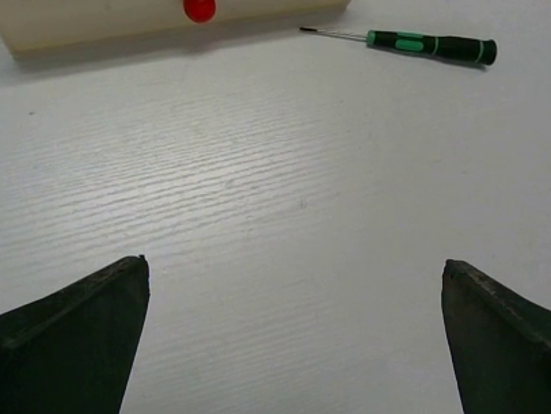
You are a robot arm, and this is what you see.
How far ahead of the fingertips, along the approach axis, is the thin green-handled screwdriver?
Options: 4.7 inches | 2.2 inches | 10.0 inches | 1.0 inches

10.0 inches

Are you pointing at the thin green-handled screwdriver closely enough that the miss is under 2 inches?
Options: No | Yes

No

